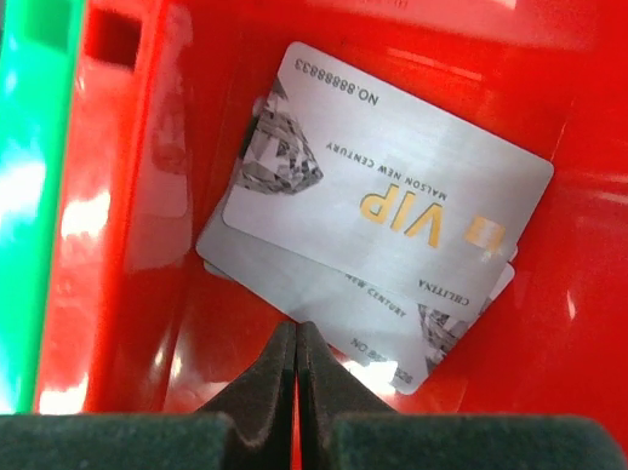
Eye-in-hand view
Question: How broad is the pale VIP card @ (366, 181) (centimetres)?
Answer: The pale VIP card @ (366, 181): about 5.2 centimetres.

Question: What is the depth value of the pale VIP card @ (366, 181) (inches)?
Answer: 5.4 inches.

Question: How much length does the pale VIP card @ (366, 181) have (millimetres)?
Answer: Around 83 millimetres long.

